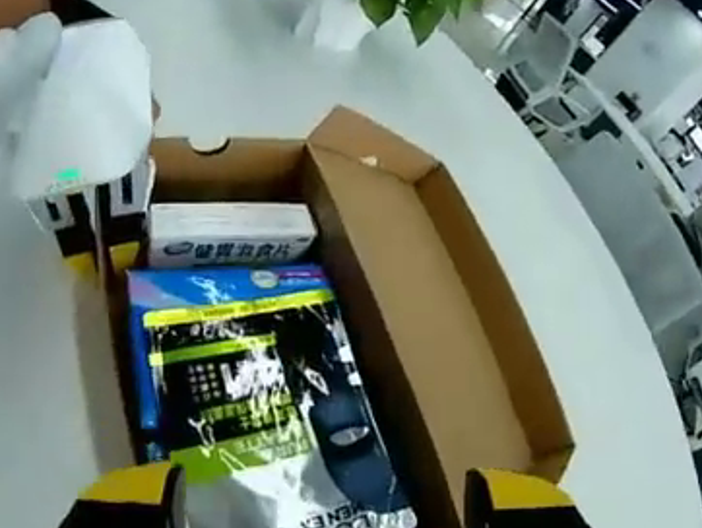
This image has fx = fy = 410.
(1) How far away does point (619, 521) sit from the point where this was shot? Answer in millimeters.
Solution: 367
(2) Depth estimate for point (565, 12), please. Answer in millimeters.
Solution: 4222
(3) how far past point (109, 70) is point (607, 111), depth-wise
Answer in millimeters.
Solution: 2184
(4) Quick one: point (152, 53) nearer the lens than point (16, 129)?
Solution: No.
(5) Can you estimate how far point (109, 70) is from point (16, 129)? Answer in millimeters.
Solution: 45
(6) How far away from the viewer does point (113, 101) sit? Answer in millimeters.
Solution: 136
